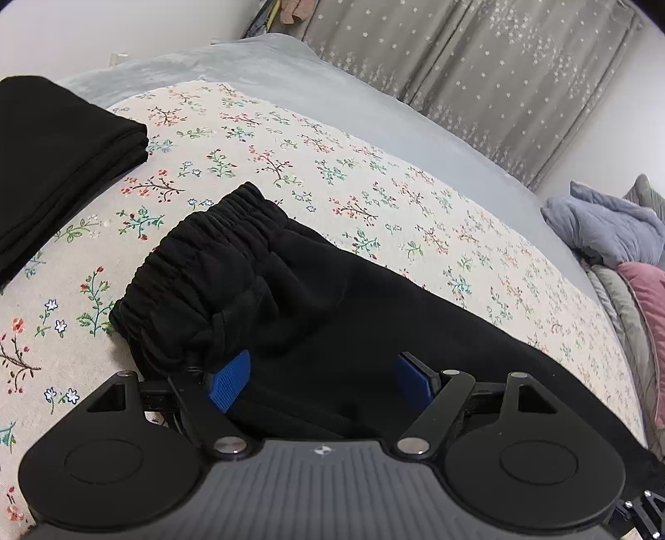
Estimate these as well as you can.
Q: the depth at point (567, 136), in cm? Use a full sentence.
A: In camera coordinates, point (567, 136) has a depth of 161.7 cm.
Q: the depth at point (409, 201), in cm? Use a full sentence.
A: In camera coordinates, point (409, 201) has a depth of 39.2 cm.
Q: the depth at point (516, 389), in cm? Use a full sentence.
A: In camera coordinates, point (516, 389) has a depth of 7.8 cm.
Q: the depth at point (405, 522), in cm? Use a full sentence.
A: In camera coordinates, point (405, 522) has a depth of 3.9 cm.
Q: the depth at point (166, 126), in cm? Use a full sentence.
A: In camera coordinates, point (166, 126) has a depth of 28.6 cm.
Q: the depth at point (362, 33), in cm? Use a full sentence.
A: In camera coordinates, point (362, 33) has a depth of 154.6 cm.
